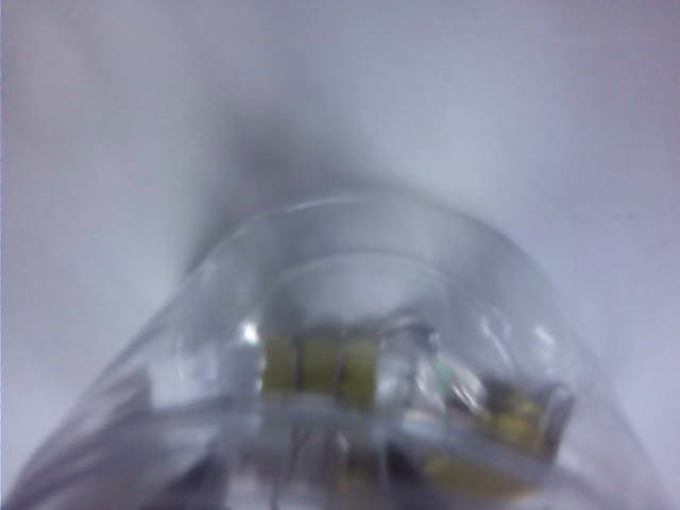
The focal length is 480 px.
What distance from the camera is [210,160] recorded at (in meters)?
0.097

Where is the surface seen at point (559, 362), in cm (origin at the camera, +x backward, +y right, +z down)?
(-10.8, 4.7, 2.4)

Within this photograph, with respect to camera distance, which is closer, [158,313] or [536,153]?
[536,153]

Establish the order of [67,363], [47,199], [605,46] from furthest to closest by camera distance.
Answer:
[67,363] → [47,199] → [605,46]

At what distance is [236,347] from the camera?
0.116m

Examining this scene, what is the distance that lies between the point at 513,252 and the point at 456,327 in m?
0.021

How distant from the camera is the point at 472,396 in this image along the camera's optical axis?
0.114m

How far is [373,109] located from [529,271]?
0.045 metres

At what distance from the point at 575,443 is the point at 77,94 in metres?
0.133

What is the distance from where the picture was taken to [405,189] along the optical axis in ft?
0.311

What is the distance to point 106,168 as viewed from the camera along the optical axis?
0.101 m

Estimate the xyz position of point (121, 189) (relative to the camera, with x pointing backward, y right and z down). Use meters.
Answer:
(-0.102, -0.048, -0.014)

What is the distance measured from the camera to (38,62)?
0.304ft

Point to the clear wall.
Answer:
(320,367)

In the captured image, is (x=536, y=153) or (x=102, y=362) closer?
(x=536, y=153)

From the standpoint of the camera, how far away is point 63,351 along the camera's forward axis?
0.124 meters

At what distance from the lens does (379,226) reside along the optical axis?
99 millimetres
